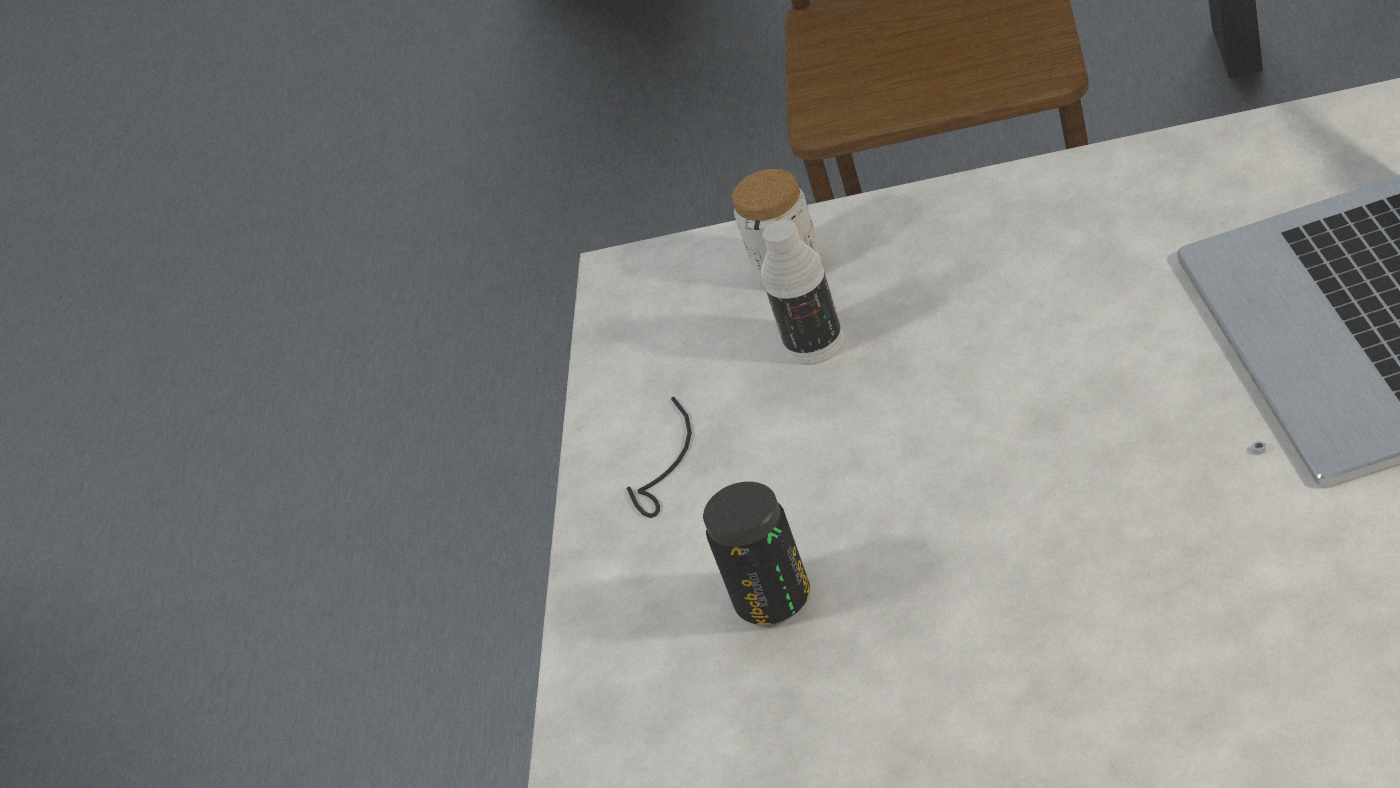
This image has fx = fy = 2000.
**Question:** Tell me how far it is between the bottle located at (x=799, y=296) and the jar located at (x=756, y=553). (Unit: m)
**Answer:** Approximately 0.31 m.

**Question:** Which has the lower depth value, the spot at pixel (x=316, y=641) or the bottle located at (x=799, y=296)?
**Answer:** The bottle located at (x=799, y=296).

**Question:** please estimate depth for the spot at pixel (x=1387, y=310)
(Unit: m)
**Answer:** Approximately 1.64 m.

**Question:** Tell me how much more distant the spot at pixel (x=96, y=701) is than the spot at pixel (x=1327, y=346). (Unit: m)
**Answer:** Approximately 1.51 m.

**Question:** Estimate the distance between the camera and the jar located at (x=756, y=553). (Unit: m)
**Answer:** Approximately 1.53 m.

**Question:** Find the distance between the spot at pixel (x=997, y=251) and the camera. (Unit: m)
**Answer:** Approximately 1.85 m.

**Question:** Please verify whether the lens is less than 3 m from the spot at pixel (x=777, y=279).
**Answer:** Yes.

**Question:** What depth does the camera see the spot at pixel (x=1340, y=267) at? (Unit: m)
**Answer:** Approximately 1.69 m.

